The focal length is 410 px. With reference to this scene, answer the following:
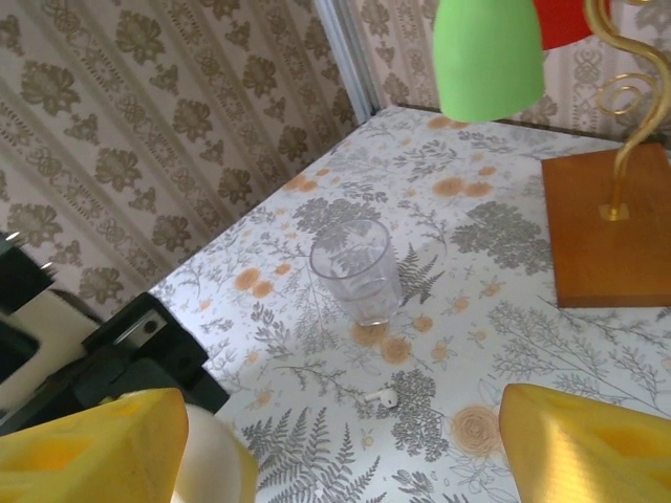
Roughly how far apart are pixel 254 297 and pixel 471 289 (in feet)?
0.91

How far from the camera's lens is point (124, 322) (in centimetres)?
17.3

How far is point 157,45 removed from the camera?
0.60m

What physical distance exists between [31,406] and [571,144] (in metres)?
0.60

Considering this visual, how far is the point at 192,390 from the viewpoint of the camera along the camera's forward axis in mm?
190

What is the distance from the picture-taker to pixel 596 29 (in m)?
0.30

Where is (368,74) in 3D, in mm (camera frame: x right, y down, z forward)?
(59, -348, 805)

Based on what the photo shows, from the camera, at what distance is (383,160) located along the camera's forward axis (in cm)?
66.4

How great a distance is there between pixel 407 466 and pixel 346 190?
1.365ft

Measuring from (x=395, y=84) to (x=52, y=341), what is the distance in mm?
744

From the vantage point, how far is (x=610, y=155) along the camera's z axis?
1.518 feet

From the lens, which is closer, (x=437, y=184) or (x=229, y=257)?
(x=437, y=184)

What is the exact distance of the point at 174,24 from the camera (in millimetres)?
608

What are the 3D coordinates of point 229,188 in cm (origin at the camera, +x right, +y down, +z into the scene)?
(-20.1, -11.6, 75.3)

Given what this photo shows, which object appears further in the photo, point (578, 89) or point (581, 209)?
point (578, 89)

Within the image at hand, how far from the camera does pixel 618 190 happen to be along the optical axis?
38.7 centimetres

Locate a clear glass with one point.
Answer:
[358,271]

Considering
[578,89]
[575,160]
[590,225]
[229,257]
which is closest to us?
[590,225]
